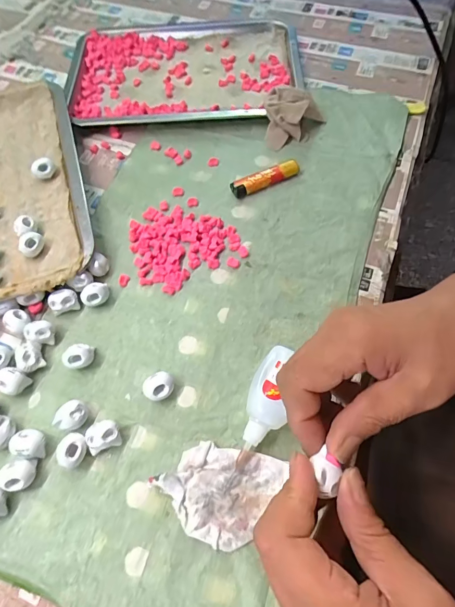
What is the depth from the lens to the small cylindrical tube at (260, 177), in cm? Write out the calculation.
Edge pixels: (231, 192), (298, 165)
Physical size across the view ≈ 8.0 cm
Size in the image = √((298 - 231)² + (192 - 165)²) = 72 px
Focal length ≈ 380 px
Distance = focal length × physical size / size in the image = 380 × 8.0 / 72 = 42.2 cm
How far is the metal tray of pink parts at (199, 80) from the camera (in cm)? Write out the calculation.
Edge pixels: (67, 78), (301, 66)
Physical size across the view ≈ 31.0 cm
Size in the image = √((301 - 67)² + (78 - 66)²) = 234 px
Distance = focal length × physical size / size in the image = 380 × 31.0 / 234 = 50.3 cm
